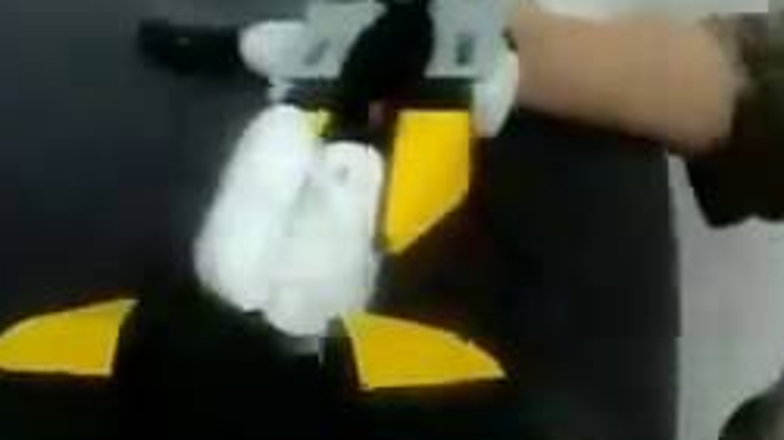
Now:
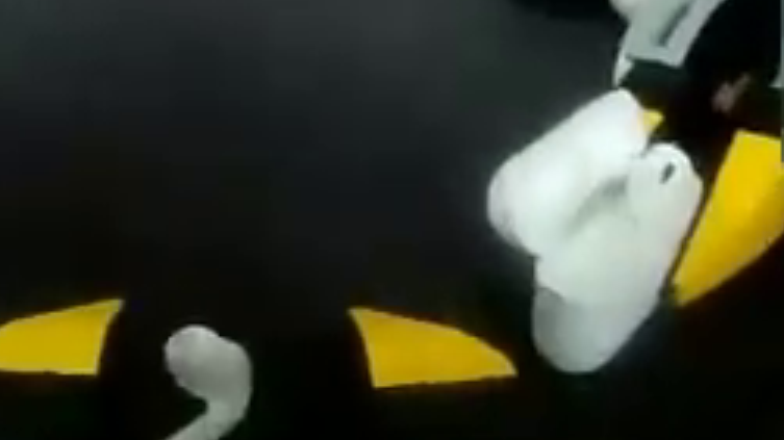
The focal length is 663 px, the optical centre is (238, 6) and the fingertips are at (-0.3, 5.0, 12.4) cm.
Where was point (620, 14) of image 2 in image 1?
[254, 70]
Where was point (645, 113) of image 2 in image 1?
[312, 117]
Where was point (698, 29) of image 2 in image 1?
[344, 54]
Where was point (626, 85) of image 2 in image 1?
[288, 102]
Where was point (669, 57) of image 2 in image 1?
[325, 72]
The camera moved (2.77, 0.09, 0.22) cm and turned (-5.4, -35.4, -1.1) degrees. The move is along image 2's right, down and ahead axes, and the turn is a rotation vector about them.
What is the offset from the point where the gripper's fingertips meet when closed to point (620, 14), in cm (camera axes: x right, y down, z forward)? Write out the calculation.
In image 1: (254, 70)
Lens distortion: too large to triangulate
Estimated depth ~ 29.1 cm
Right of the camera ~ 19.0 cm
Down from the camera ~ 0.4 cm
From the fingertips = (right, down, depth) - fingertips = (19.0, 0.4, 29.1) - (-0.3, 5.0, 12.4) = (19.3, -4.6, 16.7) cm
Between the fingers? no
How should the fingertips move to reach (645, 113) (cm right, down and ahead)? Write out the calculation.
In image 1: (312, 117)
Lens distortion: too large to triangulate
Estimated depth ~ 15.2 cm
Right of the camera ~ 10.9 cm
Down from the camera ~ 2.9 cm
From the fingertips = (right, down, depth) - fingertips = (10.9, 2.9, 15.2) - (-0.3, 5.0, 12.4) = (11.2, -2.1, 2.8) cm
Between the fingers? no
